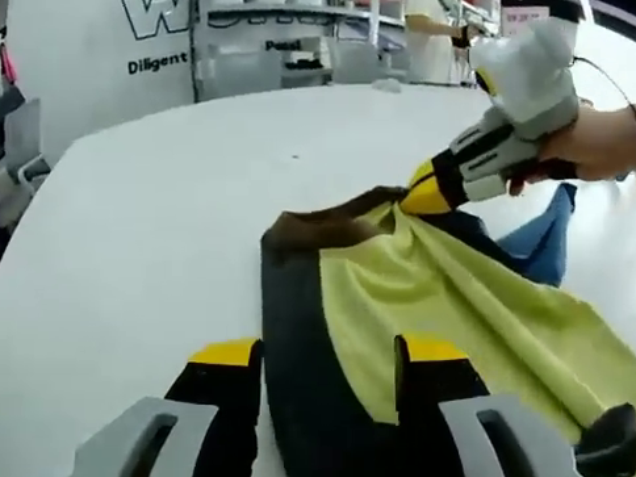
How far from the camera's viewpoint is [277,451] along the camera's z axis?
0.373 feet

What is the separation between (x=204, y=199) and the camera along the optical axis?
30.0 cm

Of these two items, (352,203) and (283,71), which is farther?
(283,71)

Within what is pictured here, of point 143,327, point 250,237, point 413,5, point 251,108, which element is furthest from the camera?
point 413,5

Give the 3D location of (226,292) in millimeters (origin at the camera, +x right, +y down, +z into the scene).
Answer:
(-68, 41, 199)

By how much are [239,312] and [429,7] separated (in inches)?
63.78

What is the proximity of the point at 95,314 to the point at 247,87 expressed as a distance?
1821 mm

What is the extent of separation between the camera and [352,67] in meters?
2.089

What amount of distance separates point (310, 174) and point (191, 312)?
229 millimetres

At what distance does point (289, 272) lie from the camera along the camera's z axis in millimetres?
206

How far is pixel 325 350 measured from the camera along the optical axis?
15.9 cm

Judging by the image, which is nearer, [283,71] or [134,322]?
[134,322]

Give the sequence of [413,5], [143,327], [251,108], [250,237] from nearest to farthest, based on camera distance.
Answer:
[143,327] → [250,237] → [251,108] → [413,5]

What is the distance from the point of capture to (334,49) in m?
2.030

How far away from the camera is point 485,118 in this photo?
0.652 ft

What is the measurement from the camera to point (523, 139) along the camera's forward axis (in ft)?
0.503

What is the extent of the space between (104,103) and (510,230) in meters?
2.607

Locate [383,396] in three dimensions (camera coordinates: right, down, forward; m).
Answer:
(0.036, 0.088, 0.135)

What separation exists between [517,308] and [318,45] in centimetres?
265.8

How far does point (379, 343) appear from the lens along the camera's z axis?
0.527 ft

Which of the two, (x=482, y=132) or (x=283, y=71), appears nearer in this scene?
(x=482, y=132)

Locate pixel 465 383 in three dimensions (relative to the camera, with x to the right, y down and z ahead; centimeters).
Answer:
(4.5, 4.5, 6.9)

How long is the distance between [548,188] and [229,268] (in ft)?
1.626
